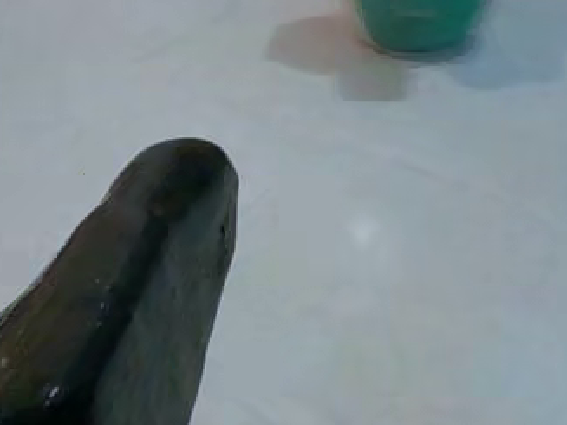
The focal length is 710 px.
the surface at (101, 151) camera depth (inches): 11
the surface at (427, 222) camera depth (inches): 9
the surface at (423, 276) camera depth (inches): 8
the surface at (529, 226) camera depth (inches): 9
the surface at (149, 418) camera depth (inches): 3
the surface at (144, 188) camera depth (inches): 3
